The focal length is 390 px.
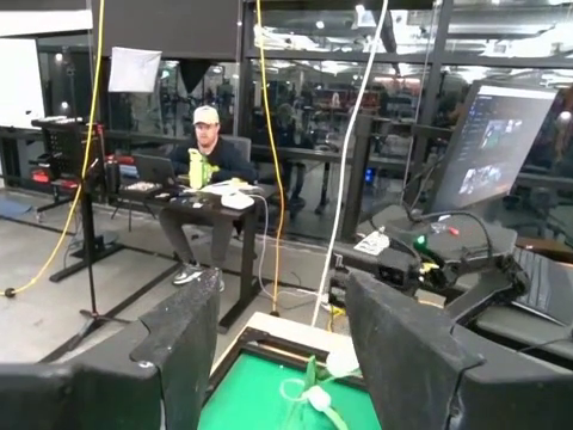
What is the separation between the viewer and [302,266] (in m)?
3.23

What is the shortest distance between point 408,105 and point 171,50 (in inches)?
83.49

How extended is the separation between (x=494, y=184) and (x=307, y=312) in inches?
63.41

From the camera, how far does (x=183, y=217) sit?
108.34 inches

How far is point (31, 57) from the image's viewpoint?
11.084 feet

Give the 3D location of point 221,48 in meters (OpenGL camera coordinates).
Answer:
(-0.563, 1.431, -3.292)

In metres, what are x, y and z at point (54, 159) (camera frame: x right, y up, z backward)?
(-1.416, 0.339, -2.233)

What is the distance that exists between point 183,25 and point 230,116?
87.1 centimetres

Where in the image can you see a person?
[207,149]

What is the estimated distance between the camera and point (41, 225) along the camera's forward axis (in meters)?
3.37

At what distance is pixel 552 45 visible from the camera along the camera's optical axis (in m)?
2.98

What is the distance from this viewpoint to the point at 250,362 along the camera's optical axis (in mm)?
849

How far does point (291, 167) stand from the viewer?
3671 mm

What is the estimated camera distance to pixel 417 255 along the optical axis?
64.0cm

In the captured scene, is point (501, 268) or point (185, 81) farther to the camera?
point (185, 81)

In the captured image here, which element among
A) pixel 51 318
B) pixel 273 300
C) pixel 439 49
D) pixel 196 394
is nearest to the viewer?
pixel 196 394

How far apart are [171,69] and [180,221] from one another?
1.64 m

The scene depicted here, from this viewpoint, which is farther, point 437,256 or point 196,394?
point 437,256
